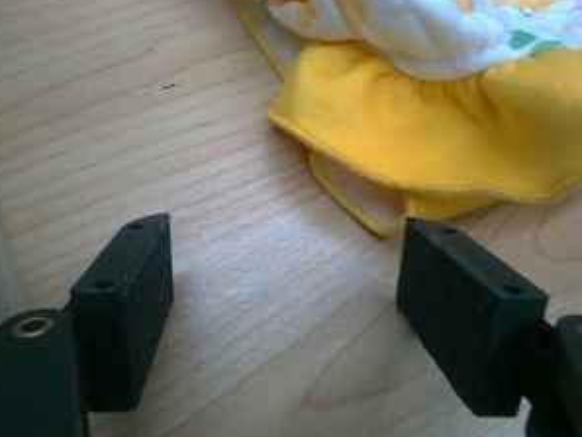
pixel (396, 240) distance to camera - 12 centimeters
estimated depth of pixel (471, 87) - 11 centimeters
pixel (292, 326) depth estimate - 10 centimeters
